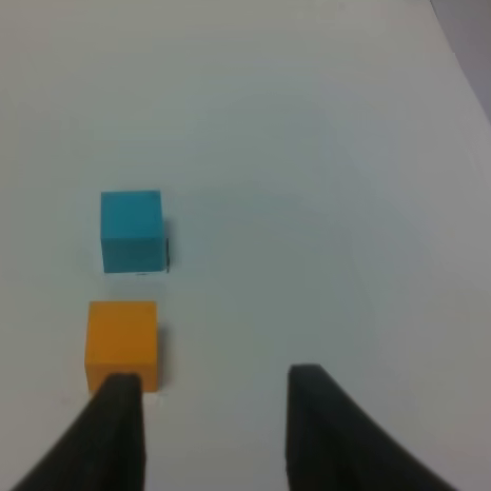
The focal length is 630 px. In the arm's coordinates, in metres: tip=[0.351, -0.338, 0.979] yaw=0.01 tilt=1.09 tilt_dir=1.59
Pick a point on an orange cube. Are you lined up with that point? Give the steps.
Orange cube: pixel (123, 345)
Where the gripper would land, going straight down: below the image
Error right in the image ≈ -0.043 m
Error up in the image ≈ 0.130 m
Image right, in the arm's axes = (cos(yaw), sin(yaw)) = (cos(0.01), sin(0.01)) = (1.000, 0.010)
Image up, in the arm's axes = (-sin(yaw), cos(yaw)) = (-0.010, 1.000)
Move = error right * image right + error up * image up = -0.043 * (1.000, 0.010) + 0.130 * (-0.010, 1.000) = (-0.044, 0.130) m
Target = tip + move = (0.351, -0.338) + (-0.044, 0.130) = (0.307, -0.208) m
Length of the move = sqrt((-0.044)^2 + 0.130^2) = 0.137 m
Lined up (within 0.02 m)? 0.137 >= 0.02, so no
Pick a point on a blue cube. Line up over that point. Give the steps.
Blue cube: pixel (131, 231)
Where the gripper would land, going straight down: below the image
Error right in the image ≈ -0.042 m
Error up in the image ≈ 0.211 m
Image right, in the arm's axes = (cos(yaw), sin(yaw)) = (cos(0.01), sin(0.01)) = (1.000, 0.010)
Image up, in the arm's axes = (-sin(yaw), cos(yaw)) = (-0.010, 1.000)
Move = error right * image right + error up * image up = -0.042 * (1.000, 0.010) + 0.211 * (-0.010, 1.000) = (-0.044, 0.211) m
Target = tip + move = (0.351, -0.338) + (-0.044, 0.211) = (0.307, -0.127) m
Length of the move = sqrt((-0.044)^2 + 0.211^2) = 0.216 m
Already lined up (within 0.02 m)? 0.216 >= 0.02, so no
